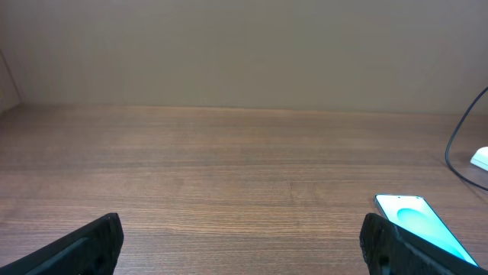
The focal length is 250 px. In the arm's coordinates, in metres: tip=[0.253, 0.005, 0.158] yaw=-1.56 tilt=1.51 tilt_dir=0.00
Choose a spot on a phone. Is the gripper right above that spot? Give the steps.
Phone: at (407, 210)
Where the gripper would land: below the image
Error right in the image ≈ 0.228 m
Error up in the image ≈ 0.174 m
Image right, in the arm's axes = (cos(yaw), sin(yaw)) = (cos(-1.56), sin(-1.56)) = (0.011, -1.000)
Image up, in the arm's axes = (-sin(yaw), cos(yaw)) = (1.000, 0.011)
Move = error right × image right + error up × image up = 0.228 × (0.011, -1.000) + 0.174 × (1.000, 0.011) = (0.177, -0.226) m
New position = tip + move = (0.253, 0.005) + (0.177, -0.226) = (0.430, -0.221) m
Distance to move = √(0.177² + (-0.226)²) = 0.287 m
Lined up (within 0.02 m)? 0.287 ≥ 0.02, so no
